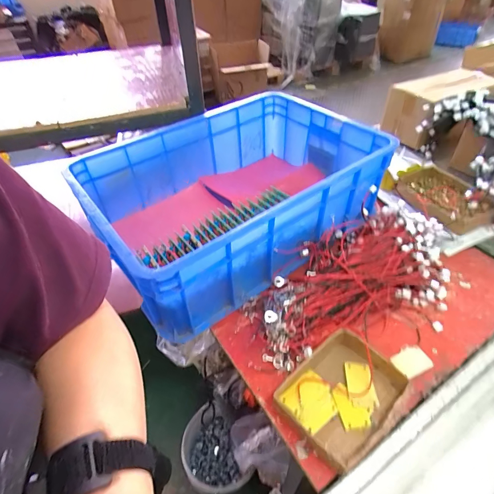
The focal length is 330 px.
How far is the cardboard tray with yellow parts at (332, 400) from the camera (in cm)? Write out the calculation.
Endpoints: (309, 440), (389, 360)
Real size ≈ 17.4 cm
Size in pixels = √((389 - 309)² + (440 - 360)²) = 113 px
Depth = focal length · real size / size in pixels = 330 · 17.4 / 113 = 50.8 cm
